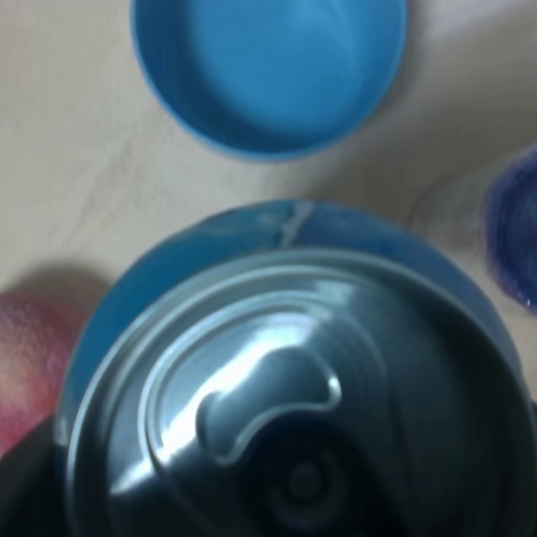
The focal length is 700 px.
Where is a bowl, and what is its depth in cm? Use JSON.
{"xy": [270, 79], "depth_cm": 33.5}
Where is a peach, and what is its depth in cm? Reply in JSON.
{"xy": [5, 350], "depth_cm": 27.8}
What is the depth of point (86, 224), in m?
0.347
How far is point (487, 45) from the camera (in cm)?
34.9
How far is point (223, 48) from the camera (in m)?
0.334
